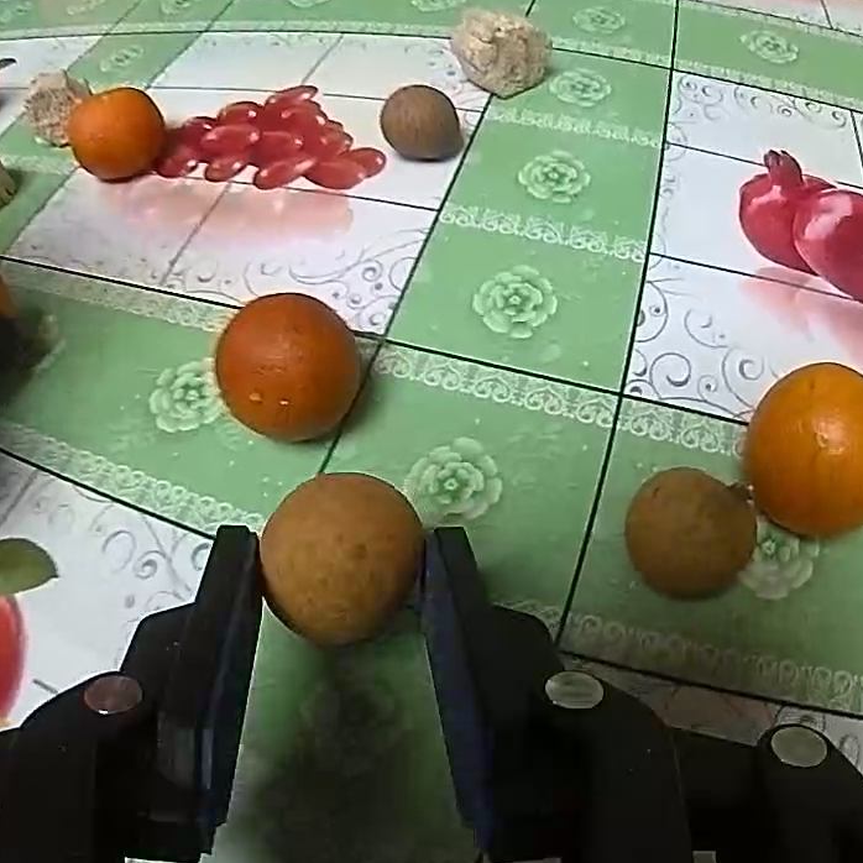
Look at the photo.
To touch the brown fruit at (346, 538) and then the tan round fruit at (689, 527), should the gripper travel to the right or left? Right.
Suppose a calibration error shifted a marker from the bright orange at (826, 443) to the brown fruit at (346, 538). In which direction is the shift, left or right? Left.
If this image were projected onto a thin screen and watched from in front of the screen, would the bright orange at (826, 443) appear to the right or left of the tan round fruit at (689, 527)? Right.
